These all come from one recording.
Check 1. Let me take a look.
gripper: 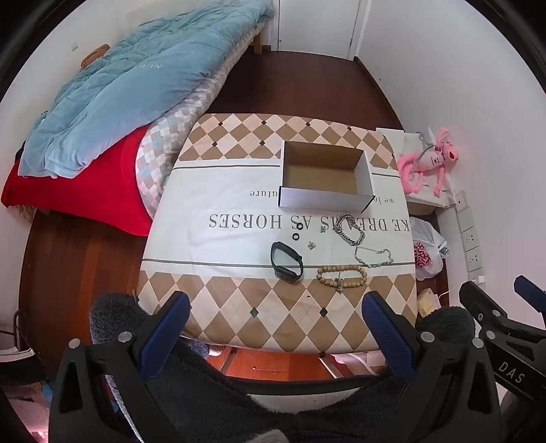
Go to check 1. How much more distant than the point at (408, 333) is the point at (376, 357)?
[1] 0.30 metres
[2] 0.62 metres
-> 1
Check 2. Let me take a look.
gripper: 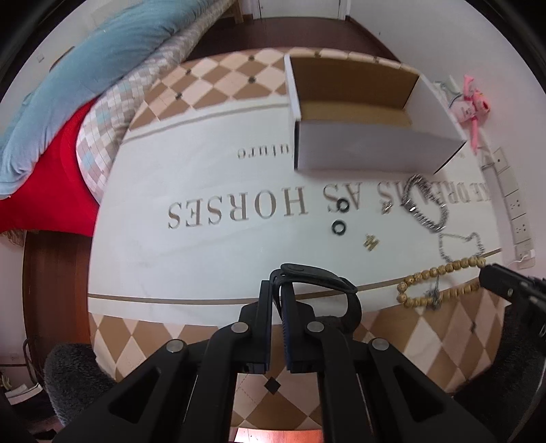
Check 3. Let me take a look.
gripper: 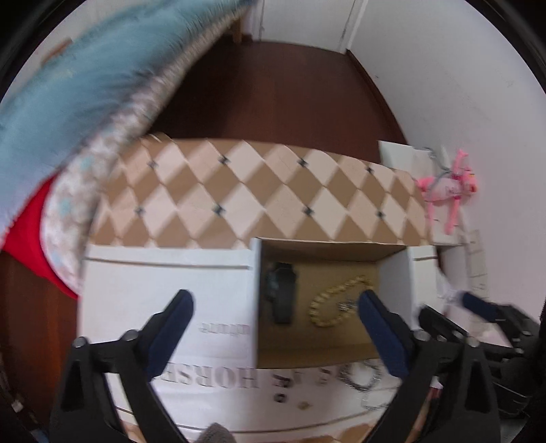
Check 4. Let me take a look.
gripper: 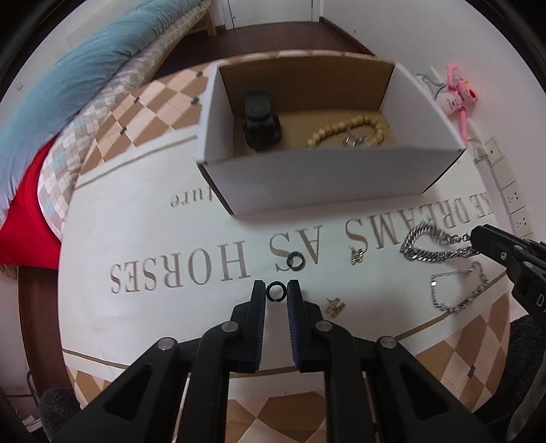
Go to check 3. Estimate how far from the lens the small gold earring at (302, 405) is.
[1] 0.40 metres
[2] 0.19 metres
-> 2
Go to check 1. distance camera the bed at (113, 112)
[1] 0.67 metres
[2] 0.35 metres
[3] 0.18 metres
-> 2
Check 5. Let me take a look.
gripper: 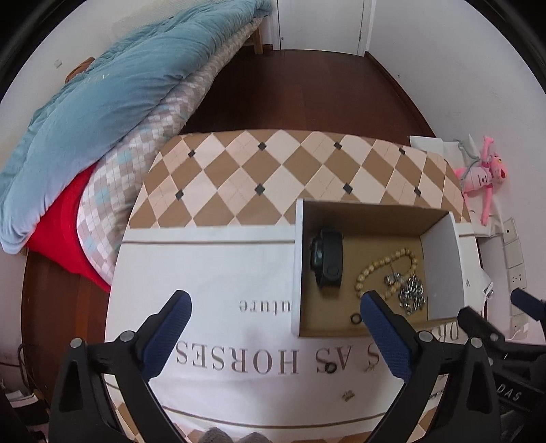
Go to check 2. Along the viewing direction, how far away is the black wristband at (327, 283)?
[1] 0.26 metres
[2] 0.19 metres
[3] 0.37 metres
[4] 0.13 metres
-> 4
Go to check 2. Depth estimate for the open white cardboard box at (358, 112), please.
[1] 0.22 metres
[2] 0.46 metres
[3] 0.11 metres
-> 1
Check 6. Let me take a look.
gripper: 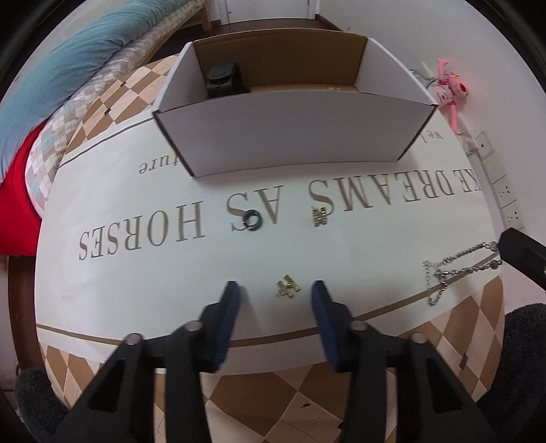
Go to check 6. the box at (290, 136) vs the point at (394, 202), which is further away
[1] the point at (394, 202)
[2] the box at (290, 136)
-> 1
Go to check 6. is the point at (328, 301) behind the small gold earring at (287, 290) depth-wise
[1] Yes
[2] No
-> 2
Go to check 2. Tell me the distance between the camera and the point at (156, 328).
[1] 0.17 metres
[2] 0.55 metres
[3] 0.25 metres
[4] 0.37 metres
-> 1
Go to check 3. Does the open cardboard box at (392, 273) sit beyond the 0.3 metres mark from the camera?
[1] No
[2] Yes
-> 1
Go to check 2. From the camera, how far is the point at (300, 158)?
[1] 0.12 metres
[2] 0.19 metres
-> 2
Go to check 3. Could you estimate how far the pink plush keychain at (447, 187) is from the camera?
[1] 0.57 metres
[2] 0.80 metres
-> 1
